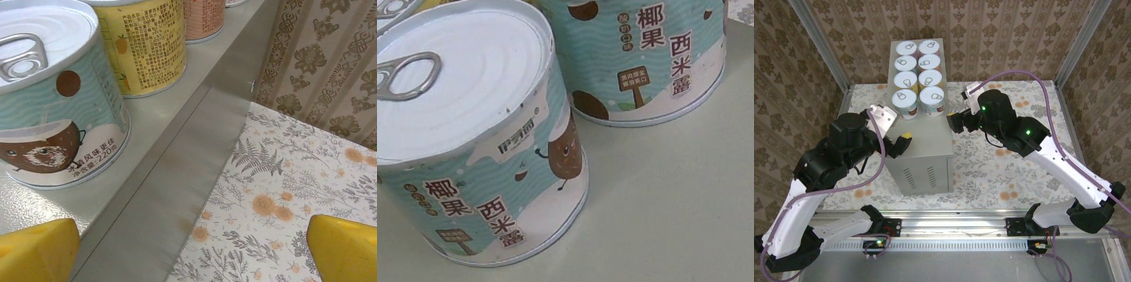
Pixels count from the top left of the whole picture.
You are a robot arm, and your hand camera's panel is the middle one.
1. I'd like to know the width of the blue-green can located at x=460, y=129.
6.5 cm
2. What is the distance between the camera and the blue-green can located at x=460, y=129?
11.1 cm
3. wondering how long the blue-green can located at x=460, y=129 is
9.5 cm
